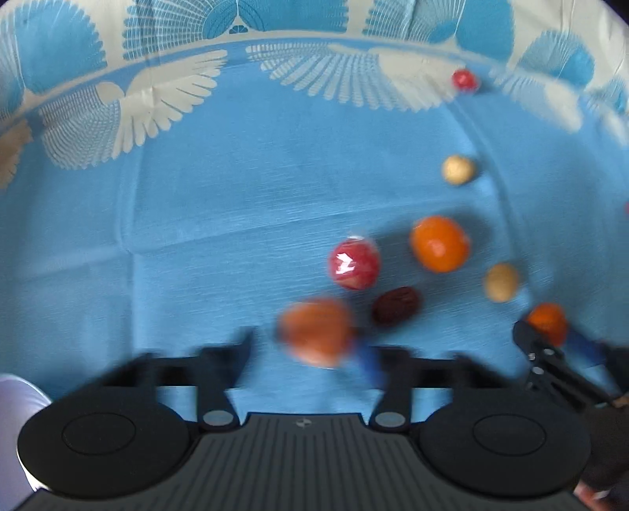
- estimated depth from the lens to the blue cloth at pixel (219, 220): 19.5 centimeters.
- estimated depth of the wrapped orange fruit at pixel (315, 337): 13.2 centimeters.
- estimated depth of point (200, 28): 23.5 centimeters.
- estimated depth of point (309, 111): 23.7 centimeters.
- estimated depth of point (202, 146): 22.0 centimeters.
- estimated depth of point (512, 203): 20.5 centimeters.
